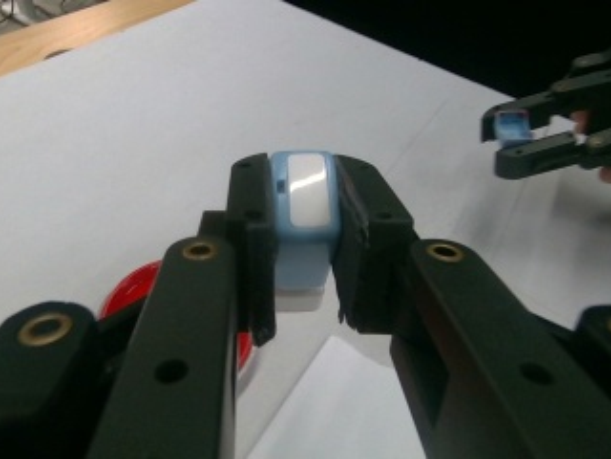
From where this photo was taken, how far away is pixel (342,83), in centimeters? It's roughly 40.2 cm from the lens.
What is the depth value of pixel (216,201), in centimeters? That's 27.1 cm.
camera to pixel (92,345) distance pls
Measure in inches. About 2.4 in from the camera.
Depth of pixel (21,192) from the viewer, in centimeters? I'd say 24.4 cm.
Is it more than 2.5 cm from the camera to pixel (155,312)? Yes.
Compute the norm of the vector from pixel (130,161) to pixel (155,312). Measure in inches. It comes to 9.7 in.
